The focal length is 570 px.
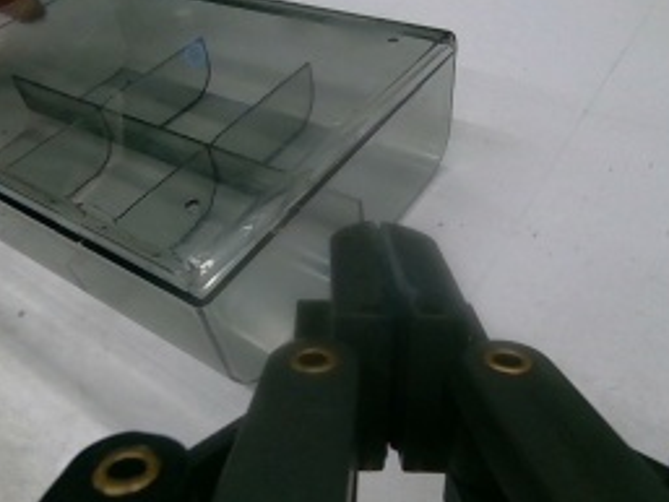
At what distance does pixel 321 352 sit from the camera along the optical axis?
0.244 feet

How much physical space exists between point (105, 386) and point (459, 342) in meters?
0.121

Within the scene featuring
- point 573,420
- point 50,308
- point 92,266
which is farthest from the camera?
point 50,308

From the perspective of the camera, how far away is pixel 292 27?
0.211 meters

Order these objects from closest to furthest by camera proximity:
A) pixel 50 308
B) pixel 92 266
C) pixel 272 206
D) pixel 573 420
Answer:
pixel 573 420 < pixel 272 206 < pixel 92 266 < pixel 50 308

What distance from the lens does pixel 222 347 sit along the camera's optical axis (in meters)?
0.136

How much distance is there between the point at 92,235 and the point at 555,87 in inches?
7.73

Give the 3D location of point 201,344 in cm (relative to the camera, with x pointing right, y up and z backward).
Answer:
(-3.3, -2.4, -14.3)

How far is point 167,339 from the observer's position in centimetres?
16.7

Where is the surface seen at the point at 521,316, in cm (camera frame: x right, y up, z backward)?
(5.4, -1.9, -16.3)

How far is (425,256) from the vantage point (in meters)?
0.096

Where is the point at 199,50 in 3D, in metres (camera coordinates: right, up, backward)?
(-0.059, 0.088, -0.248)

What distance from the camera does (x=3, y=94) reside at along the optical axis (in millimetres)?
232

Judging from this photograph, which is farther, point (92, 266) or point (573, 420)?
point (92, 266)

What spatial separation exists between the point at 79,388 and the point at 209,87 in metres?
0.151

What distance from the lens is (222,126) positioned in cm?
24.4

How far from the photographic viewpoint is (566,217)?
188mm

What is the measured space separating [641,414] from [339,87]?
14.6 centimetres

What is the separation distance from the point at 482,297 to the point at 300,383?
11.2cm

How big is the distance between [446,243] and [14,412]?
13.8 cm

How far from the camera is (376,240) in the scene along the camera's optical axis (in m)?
0.102

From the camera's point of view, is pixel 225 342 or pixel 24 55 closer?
pixel 225 342

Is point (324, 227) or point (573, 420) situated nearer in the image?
point (573, 420)
